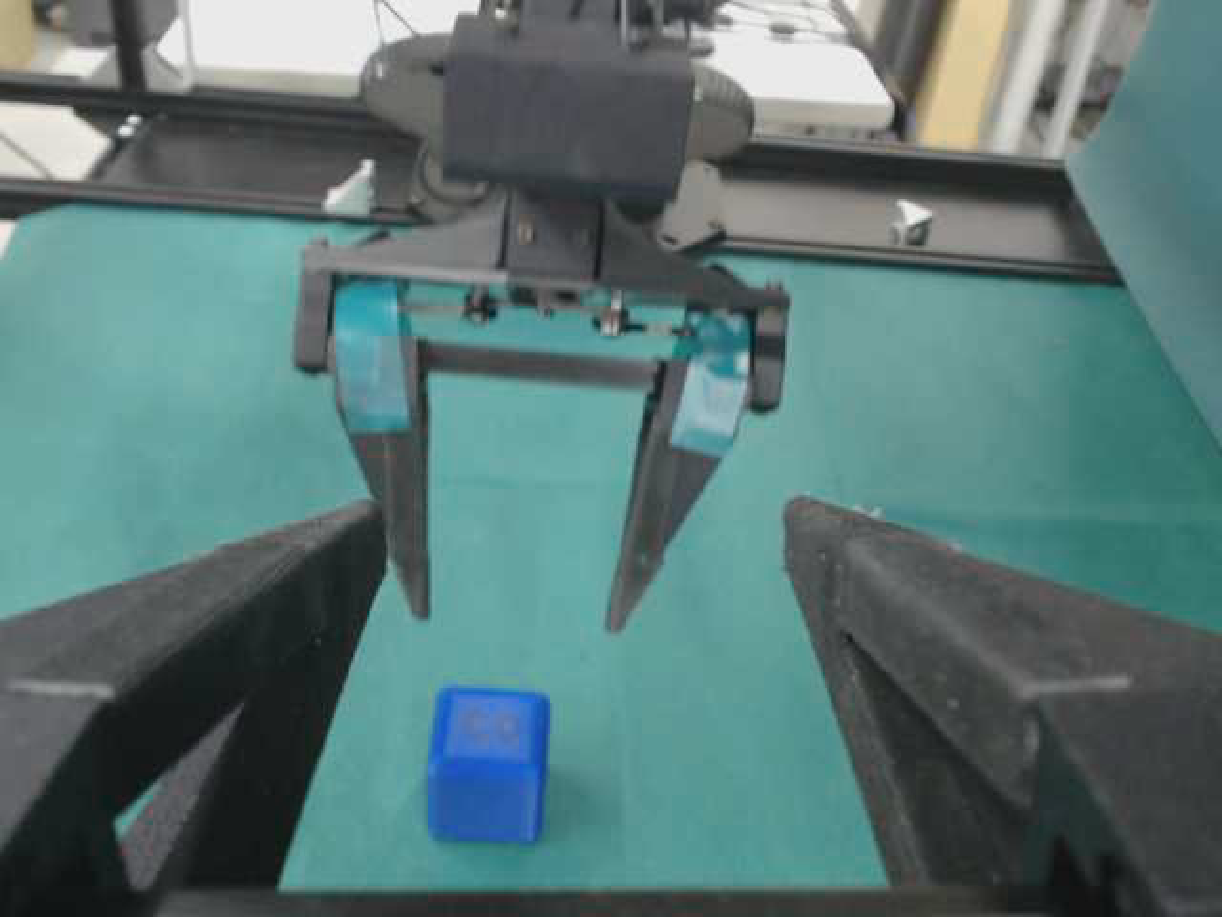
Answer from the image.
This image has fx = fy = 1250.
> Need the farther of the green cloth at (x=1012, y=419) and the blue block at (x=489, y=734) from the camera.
The green cloth.
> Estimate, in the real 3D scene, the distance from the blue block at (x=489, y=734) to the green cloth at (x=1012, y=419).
About 37.0 centimeters.
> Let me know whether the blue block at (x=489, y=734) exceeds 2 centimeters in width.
Yes.
